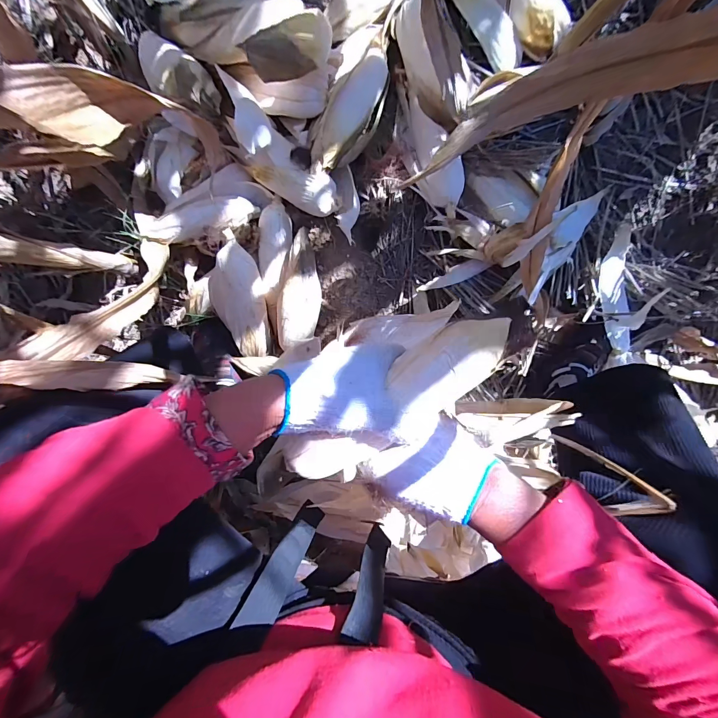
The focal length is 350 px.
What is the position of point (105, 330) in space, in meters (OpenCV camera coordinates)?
(-0.303, -0.034, 0.416)

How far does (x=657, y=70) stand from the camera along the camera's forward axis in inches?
12.12

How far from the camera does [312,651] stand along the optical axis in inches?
8.36

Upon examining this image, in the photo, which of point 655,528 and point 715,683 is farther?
point 655,528

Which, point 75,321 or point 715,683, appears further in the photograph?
point 75,321

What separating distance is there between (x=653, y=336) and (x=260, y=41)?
31.44 inches

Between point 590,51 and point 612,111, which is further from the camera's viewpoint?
point 612,111

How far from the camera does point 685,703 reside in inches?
8.51

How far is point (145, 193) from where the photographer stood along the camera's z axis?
1.866 feet

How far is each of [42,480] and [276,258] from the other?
0.445m

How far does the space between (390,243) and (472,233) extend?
0.140 meters

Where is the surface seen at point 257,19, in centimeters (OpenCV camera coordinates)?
(-13.5, -45.1, 46.3)

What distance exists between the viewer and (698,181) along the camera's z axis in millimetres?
642

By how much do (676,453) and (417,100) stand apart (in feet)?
1.960

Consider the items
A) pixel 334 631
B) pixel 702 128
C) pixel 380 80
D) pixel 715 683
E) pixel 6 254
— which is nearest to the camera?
pixel 715 683

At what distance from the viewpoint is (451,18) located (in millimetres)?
586

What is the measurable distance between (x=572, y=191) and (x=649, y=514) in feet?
1.868

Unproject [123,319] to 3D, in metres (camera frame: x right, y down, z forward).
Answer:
(-0.297, -0.050, 0.439)

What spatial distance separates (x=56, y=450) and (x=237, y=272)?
0.390 meters

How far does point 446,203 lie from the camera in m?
0.586

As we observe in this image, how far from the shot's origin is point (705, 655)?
0.220m

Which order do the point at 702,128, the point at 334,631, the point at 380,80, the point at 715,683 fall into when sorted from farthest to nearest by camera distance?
the point at 702,128 > the point at 380,80 > the point at 334,631 > the point at 715,683

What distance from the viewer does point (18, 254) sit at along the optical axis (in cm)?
38.6
